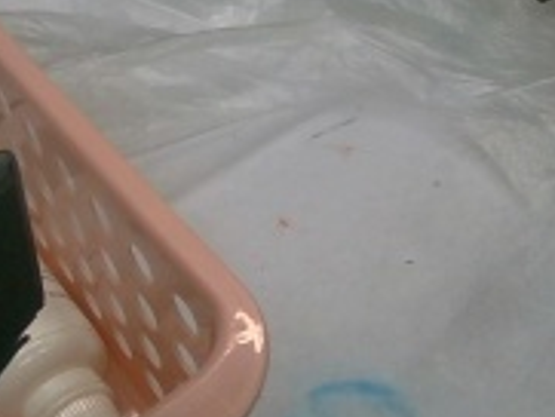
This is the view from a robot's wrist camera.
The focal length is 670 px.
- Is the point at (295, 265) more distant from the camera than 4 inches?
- yes
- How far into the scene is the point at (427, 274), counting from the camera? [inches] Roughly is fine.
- around 8 inches
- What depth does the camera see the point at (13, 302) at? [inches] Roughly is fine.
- around 3 inches
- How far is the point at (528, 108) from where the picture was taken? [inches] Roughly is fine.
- around 11 inches
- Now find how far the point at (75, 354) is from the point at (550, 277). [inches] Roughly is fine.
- around 6 inches
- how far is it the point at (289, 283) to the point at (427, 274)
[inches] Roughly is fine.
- around 2 inches
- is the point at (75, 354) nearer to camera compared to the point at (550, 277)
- yes
